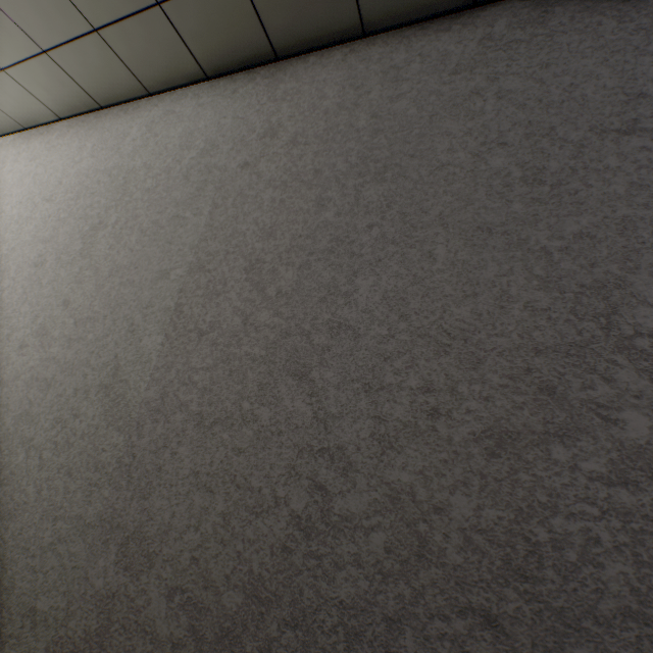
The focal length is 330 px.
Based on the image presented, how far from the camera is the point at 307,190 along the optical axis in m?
1.43

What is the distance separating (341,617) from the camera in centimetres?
86

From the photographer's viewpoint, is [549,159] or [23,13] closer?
[549,159]

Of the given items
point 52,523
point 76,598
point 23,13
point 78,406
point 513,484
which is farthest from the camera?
point 23,13

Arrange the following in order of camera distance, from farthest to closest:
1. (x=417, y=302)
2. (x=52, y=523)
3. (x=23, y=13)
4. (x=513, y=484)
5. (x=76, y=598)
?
1. (x=23, y=13)
2. (x=52, y=523)
3. (x=76, y=598)
4. (x=417, y=302)
5. (x=513, y=484)

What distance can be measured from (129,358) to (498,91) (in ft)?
6.15

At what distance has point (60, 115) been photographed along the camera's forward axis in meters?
2.56

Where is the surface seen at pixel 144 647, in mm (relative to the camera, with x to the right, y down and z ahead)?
(-566, 997, 1015)

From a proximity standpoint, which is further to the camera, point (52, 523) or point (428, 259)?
point (52, 523)

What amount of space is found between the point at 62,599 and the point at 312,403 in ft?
3.79

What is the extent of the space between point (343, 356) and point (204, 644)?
0.94 metres

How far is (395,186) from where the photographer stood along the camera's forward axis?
127cm

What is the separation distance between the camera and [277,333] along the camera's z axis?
123 centimetres

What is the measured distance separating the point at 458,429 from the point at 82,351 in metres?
1.70

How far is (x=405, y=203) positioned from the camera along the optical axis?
1228mm

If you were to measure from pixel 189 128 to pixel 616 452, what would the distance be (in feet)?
7.87

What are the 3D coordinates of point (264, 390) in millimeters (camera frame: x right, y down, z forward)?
(-221, 229, 1170)

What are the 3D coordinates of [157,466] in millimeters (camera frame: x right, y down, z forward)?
(-630, 523, 1218)

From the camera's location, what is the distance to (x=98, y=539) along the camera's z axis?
1.20 metres

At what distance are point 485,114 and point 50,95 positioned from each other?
3000mm

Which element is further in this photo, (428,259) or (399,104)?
(399,104)

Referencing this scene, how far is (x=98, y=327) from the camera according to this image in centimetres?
161

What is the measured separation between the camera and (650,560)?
27.8 inches
